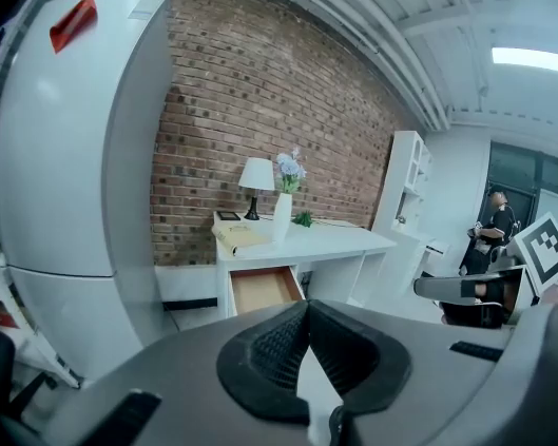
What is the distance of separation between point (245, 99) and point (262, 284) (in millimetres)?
1086

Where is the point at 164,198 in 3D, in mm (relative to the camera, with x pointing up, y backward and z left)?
(144, -868, 690)

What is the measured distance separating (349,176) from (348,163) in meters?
0.127

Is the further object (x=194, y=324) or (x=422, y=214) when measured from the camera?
(x=422, y=214)

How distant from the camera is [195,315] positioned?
102.5cm

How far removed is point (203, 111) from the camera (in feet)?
2.626

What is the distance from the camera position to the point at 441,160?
1753mm

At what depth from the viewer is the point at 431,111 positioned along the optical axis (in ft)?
4.533

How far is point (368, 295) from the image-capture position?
1169 millimetres

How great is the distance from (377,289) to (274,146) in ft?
6.323

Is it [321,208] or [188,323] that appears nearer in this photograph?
[188,323]

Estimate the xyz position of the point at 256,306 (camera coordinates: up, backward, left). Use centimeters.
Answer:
(-36.1, -65.0, 10.4)

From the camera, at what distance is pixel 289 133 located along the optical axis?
1.060m

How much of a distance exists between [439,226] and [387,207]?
4.457 feet

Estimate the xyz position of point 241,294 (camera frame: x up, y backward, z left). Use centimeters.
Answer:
(-31.5, -67.1, 17.4)

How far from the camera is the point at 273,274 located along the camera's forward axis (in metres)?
0.804

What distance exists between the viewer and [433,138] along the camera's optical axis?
72.21 inches

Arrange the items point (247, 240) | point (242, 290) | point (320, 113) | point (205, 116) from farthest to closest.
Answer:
point (320, 113)
point (205, 116)
point (242, 290)
point (247, 240)

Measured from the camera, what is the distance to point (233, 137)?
926 millimetres

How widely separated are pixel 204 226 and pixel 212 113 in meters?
0.699

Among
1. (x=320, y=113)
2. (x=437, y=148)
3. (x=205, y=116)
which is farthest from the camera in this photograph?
(x=437, y=148)

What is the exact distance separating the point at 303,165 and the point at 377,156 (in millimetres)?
1035
